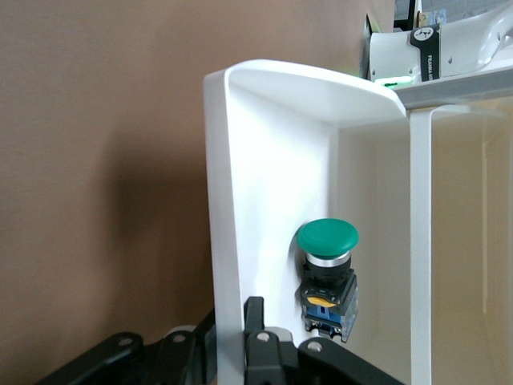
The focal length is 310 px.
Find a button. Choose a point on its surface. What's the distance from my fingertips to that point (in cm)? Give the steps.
Where the fingertips would meet: pixel (239, 313), depth ≈ 16.4 cm
Button: pixel (327, 241), depth ≈ 20.0 cm
Ahead = object depth - fingertip depth = 20.0 - 16.4 = 3.6 cm
Right of the fingertips ≈ 5.4 cm
Down from the fingertips ≈ -3.3 cm
Total distance = √(ahead² + right² + down²) = √(3.6² + 5.4² + (-3.3)²) = 7.3 cm
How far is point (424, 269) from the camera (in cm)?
19.7
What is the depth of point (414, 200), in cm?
19.9
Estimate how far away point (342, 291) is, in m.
0.202
